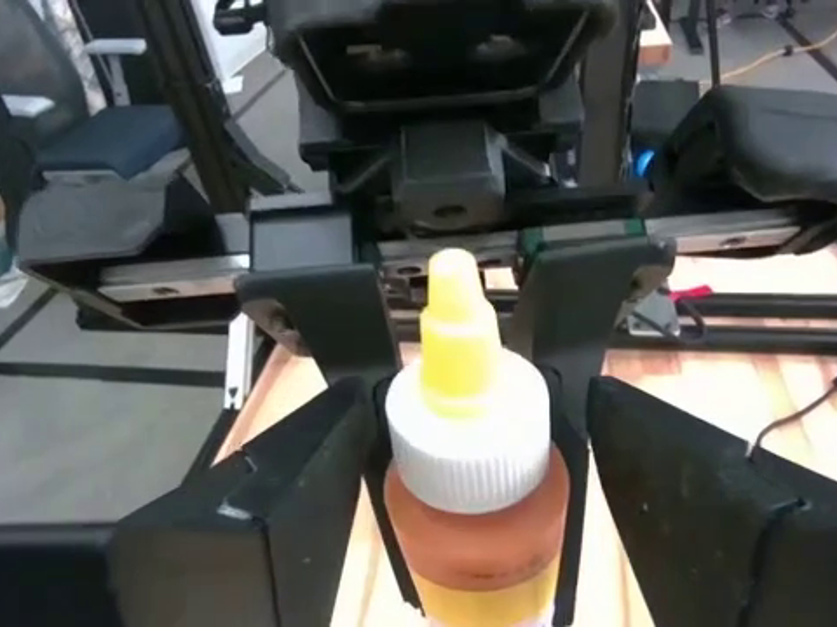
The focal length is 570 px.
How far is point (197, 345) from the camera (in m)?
1.978
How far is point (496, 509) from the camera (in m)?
0.087
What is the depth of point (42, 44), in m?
2.248
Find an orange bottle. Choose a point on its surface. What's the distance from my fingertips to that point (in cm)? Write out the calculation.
Where the fingertips would meet: pixel (490, 405), depth ≈ 10.9 cm
Orange bottle: pixel (478, 478), depth ≈ 8.4 cm
Forward = object depth - fingertip depth = 8.4 - 10.9 = -2.5 cm
Right of the fingertips ≈ -0.4 cm
Down from the fingertips ≈ 0.7 cm
Distance = √(forward² + right² + down²) = √((-2.5)² + (-0.4)² + 0.7²) = 2.6 cm
